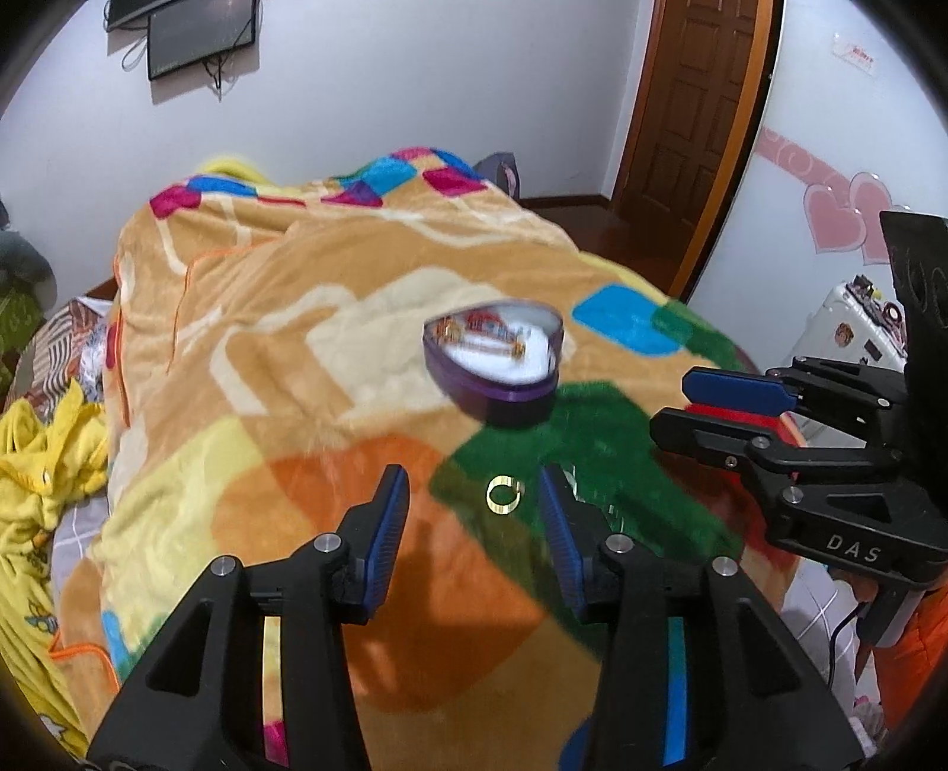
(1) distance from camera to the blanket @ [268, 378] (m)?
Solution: Looks like 0.237 meters.
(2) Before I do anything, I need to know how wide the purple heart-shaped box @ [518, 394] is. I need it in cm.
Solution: Looks like 9.0 centimeters.
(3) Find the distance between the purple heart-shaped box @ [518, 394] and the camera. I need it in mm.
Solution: Somewhere near 210 millimeters.
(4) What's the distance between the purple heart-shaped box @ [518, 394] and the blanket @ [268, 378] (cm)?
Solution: It's about 17.9 centimeters.
